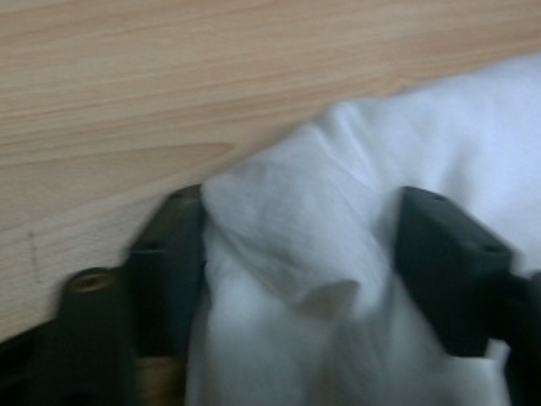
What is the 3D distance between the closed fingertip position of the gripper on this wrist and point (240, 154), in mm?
31

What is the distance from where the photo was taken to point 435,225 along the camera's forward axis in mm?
81

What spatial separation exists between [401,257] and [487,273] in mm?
25

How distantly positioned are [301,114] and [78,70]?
7.8 centimetres

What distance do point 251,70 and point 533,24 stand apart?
0.457ft

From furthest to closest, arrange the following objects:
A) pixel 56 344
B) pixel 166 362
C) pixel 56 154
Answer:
1. pixel 56 154
2. pixel 166 362
3. pixel 56 344

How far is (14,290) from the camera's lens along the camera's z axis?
0.095 metres

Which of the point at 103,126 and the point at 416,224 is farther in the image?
the point at 103,126

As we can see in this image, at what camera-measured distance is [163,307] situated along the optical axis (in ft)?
0.230

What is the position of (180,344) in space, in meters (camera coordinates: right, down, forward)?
(-0.019, 0.029, 0.075)

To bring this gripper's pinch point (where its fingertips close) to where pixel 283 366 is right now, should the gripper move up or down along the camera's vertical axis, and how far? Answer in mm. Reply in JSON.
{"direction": "down", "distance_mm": 30}

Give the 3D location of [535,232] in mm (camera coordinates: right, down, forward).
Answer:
(86, 10, 118)

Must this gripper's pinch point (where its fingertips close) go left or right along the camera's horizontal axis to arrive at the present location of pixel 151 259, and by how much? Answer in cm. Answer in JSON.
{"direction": "left", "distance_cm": 3.2}

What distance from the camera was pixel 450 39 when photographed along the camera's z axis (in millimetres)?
157

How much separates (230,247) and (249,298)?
1.3cm

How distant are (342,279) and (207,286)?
0.106 feet

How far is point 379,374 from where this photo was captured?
0.269 ft

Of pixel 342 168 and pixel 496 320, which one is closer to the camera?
pixel 496 320

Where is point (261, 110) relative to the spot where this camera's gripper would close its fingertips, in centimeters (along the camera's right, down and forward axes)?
(-1.3, -3.9, 1.5)

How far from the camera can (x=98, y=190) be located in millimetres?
109

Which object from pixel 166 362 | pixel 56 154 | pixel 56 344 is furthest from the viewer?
pixel 56 154

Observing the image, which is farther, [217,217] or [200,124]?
[200,124]

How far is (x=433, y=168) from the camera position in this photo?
0.111 m

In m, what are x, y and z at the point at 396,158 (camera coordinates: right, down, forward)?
(0.038, -0.013, 0.109)

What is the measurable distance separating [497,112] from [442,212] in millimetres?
69

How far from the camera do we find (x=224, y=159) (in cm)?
11.9

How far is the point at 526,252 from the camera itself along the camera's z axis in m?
0.113
